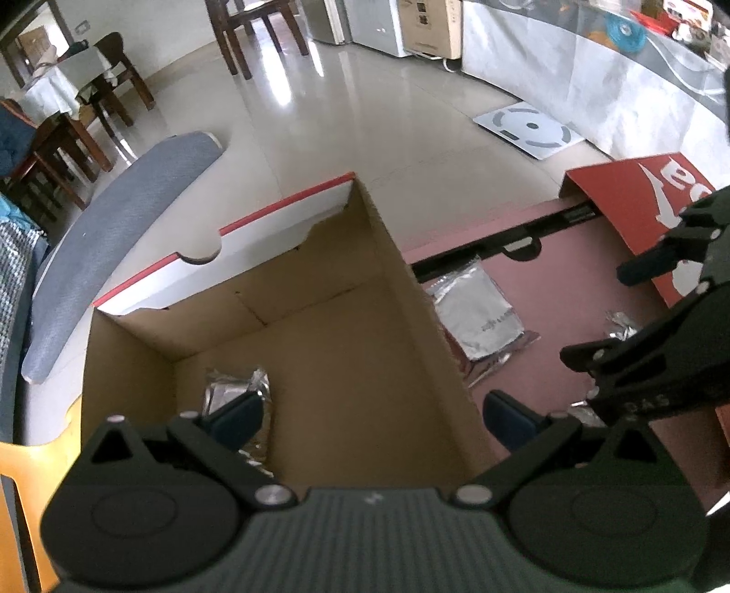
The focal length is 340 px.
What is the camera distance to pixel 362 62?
1.240 m

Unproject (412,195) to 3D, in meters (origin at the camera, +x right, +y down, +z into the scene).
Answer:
(0.088, -0.262, 0.723)

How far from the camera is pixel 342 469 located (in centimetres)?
22.5

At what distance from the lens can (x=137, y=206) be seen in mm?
814

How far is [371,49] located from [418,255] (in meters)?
1.648

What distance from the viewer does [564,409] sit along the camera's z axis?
0.726 feet

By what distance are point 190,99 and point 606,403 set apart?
2.289 meters

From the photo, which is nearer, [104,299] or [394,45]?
[104,299]

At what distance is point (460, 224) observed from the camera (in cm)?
66.0

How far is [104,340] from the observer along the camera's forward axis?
20.8cm

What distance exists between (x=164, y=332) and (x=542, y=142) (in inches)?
36.69

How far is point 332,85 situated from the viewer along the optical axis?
1134 mm

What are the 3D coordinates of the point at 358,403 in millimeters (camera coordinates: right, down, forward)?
(-10, 68, 249)

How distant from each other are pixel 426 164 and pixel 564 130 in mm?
450

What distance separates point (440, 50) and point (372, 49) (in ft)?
1.901

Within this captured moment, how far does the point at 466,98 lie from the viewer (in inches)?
36.37

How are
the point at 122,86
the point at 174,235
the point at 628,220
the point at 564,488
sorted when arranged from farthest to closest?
the point at 122,86 → the point at 174,235 → the point at 628,220 → the point at 564,488

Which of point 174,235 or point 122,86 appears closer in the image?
point 174,235

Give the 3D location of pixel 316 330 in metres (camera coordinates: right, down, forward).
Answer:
(-0.048, 0.015, 0.286)

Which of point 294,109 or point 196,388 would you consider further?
point 294,109

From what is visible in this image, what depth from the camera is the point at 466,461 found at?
8.16 inches

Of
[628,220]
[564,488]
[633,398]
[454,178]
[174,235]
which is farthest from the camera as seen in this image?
[174,235]

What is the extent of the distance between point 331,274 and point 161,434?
0.669 ft
